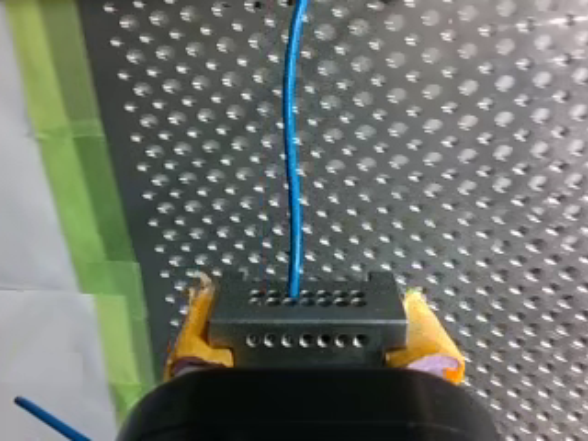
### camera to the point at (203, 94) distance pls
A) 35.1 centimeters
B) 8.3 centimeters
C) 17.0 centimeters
A

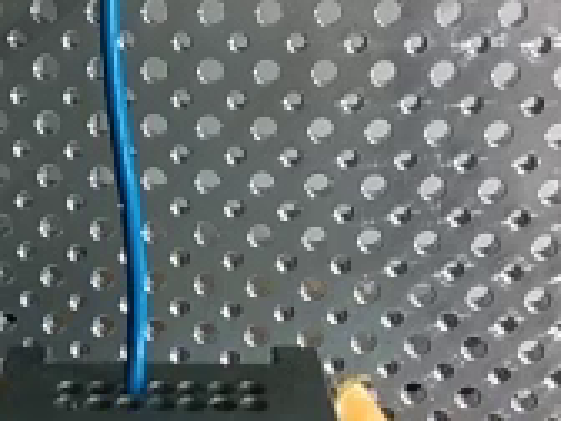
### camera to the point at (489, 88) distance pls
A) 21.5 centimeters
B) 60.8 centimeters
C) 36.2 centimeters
C

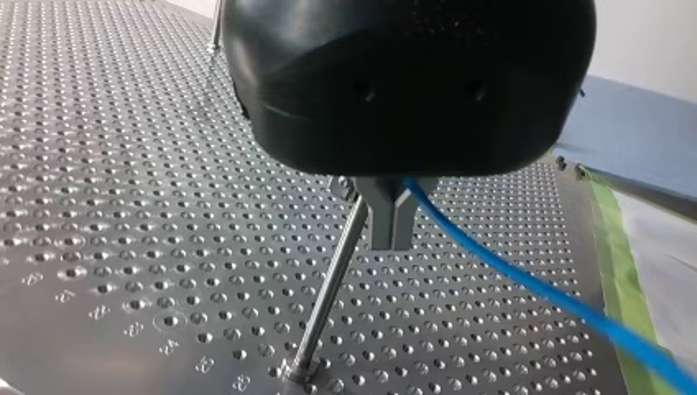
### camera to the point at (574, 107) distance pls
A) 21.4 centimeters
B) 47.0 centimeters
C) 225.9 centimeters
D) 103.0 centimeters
D

